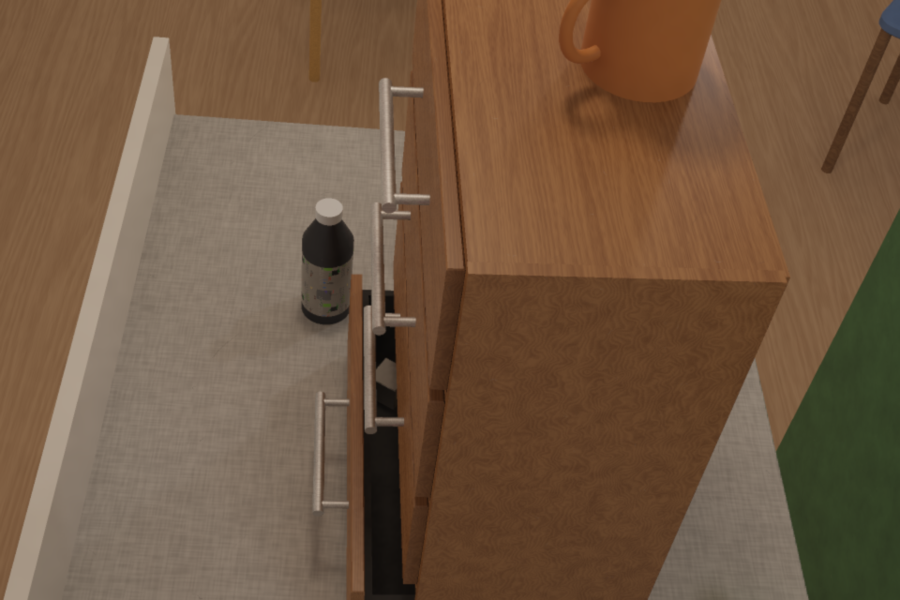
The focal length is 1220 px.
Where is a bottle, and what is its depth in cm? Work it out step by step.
Location: (326, 265)
Edges: (301, 261), (352, 262)
Apparent span = sqrt((352 - 301)^2 + (262 - 261)^2) = 51 px
True span: about 5.7 cm
Distance = focal length * true span / apparent span = 1220 * 5.7 / 51 = 136.4 cm
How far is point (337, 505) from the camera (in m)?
1.201
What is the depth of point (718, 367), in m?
0.838
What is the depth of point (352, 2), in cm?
341.2
